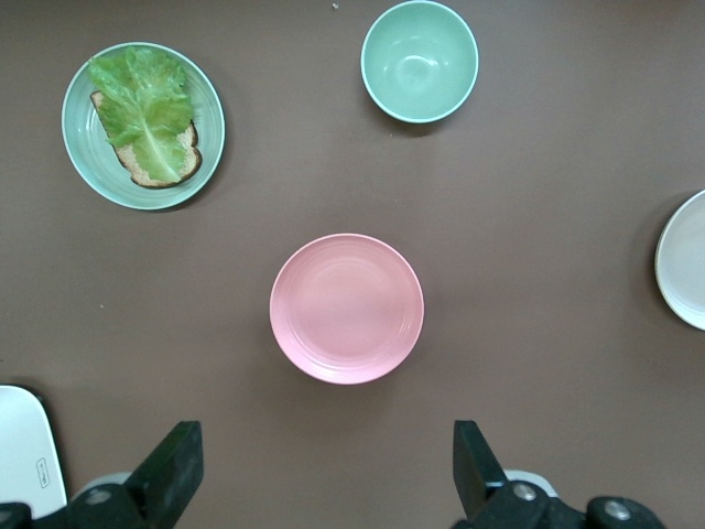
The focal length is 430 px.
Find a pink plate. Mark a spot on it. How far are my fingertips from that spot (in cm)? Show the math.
Where the fingertips would meet: pixel (329, 430), depth: about 16.4 cm
Pink plate: pixel (346, 303), depth: about 56.9 cm
Forward = object depth - fingertip depth = 56.9 - 16.4 = 40.5 cm
Right of the fingertips: about -0.2 cm
Down from the fingertips: about -1.7 cm
Straight-line distance = sqrt(forward^2 + right^2 + down^2) = sqrt(40.5^2 + (-0.2)^2 + (-1.7)^2) = 40.5 cm
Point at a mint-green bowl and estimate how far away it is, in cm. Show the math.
Pixel: (420, 60)
Opposite edges: (361, 61), (478, 61)
Apparent size = 478 - 361 = 117 px
Physical size: about 13.7 cm
Depth = focal length * physical size / apparent size = 430 * 13.7 / 117 = 50.4 cm
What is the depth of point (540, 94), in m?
0.537
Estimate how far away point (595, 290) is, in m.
0.569
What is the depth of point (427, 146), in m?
0.545
